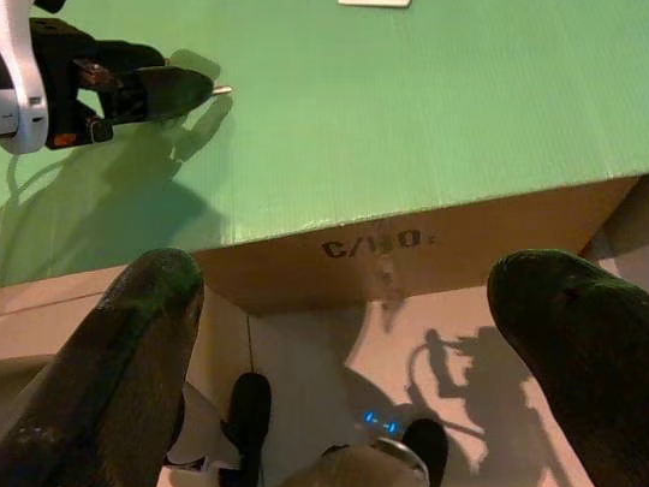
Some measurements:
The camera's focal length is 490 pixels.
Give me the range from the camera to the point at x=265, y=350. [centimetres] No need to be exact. About 75 centimetres.
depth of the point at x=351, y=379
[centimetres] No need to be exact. About 71 centimetres.
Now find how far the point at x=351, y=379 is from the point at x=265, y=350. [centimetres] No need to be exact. About 14 centimetres.
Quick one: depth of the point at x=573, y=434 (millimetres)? About 82 millimetres.
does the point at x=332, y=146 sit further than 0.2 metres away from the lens Yes.
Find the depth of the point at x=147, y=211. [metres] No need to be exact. About 0.31 metres.
